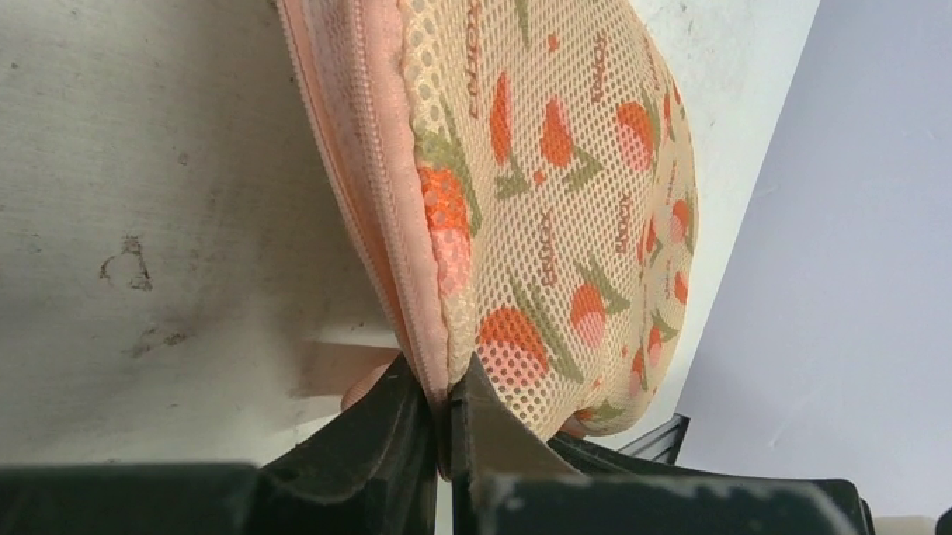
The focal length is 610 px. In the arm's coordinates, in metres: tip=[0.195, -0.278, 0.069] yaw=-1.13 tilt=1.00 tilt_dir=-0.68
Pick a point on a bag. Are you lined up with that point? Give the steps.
Bag: pixel (490, 90)
Where the gripper would land if lowered vertically: (288, 291)
Gap right in the image ≈ 0.034 m
Gap up in the image ≈ 0.057 m
Image right, in the arm's axes = (cos(yaw), sin(yaw)) = (cos(-1.13), sin(-1.13)) = (0.427, -0.904)
Image up, in the arm's axes = (-sin(yaw), cos(yaw)) = (0.904, 0.427)
Move = gap right * image right + gap up * image up = 0.034 * (0.427, -0.904) + 0.057 * (0.904, 0.427) = (0.066, -0.006) m
New position = tip + move = (0.195, -0.278) + (0.066, -0.006) = (0.261, -0.284) m
Length of the move = sqrt(0.066^2 + (-0.006)^2) = 0.066 m
Lined up (within 0.02 m)? 0.066 >= 0.02, so no
